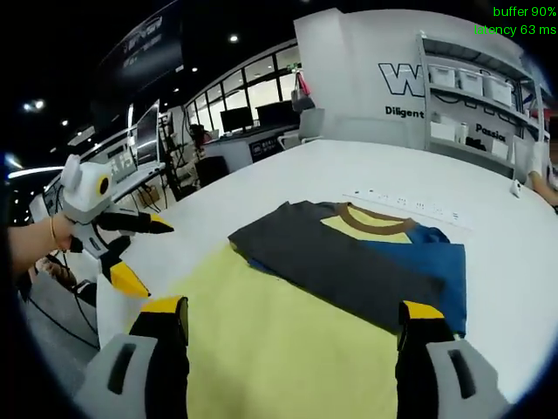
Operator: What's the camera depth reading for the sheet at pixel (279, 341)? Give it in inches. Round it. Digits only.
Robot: 6
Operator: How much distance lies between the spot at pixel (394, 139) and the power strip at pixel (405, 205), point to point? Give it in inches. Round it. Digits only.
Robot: 29
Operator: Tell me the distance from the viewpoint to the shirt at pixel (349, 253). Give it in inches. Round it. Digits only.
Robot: 9
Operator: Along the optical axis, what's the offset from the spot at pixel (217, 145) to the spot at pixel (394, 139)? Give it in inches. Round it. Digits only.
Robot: -58
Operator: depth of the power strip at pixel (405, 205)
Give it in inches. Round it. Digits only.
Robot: 13
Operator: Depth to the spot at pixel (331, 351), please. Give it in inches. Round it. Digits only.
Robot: 5
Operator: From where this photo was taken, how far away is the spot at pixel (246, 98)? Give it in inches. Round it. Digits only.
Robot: 143
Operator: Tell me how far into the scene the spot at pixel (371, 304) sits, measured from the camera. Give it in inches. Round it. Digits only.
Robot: 7
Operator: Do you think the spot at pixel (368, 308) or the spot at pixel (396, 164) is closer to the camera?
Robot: spot at pixel (368, 308)
